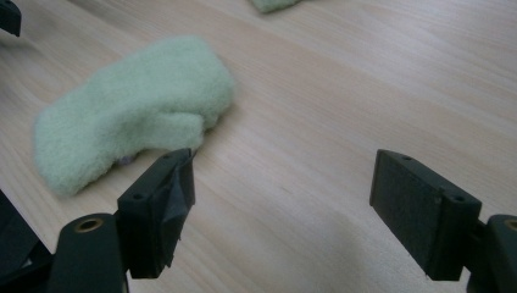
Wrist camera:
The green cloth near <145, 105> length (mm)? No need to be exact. 114
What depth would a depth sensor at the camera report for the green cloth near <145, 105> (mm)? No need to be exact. 138
